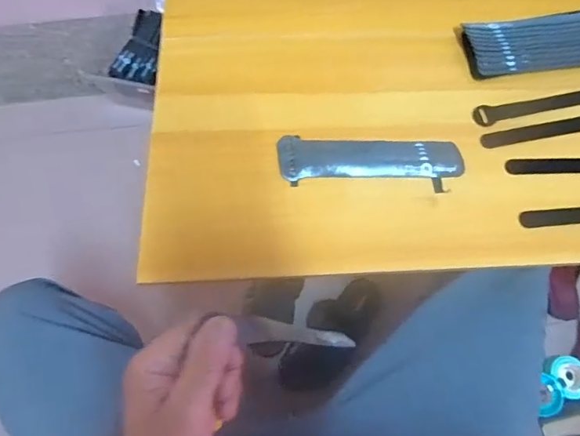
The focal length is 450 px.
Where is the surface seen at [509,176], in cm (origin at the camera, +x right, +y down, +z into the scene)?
(24.4, -4.7, 48.0)

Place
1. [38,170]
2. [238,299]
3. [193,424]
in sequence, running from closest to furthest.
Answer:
[193,424], [238,299], [38,170]

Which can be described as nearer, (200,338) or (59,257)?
(200,338)

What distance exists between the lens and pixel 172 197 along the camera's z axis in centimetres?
47.4

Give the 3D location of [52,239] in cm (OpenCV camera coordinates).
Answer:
(-56.2, 4.4, 112.4)

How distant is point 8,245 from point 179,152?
0.793m

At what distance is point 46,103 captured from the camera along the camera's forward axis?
1.078 meters

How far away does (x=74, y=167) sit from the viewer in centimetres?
113.3

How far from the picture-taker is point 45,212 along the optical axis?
43.68 inches

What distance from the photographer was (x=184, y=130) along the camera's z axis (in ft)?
1.593

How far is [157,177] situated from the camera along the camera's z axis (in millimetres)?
477

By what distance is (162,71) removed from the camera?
523 mm

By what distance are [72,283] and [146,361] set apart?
3.024 ft

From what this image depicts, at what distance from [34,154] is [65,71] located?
217 millimetres

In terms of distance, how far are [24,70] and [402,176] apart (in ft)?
3.490

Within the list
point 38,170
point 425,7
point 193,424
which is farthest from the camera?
point 38,170

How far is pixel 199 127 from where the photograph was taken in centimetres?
48.8

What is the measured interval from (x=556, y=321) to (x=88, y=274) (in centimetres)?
107.0

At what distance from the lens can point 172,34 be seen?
1.843 ft

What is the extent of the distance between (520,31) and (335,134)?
269mm

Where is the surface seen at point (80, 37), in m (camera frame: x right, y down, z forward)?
(-0.529, -0.465, 1.147)

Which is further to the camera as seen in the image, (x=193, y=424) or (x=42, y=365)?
(x=42, y=365)

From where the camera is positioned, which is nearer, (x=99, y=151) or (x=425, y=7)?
(x=425, y=7)
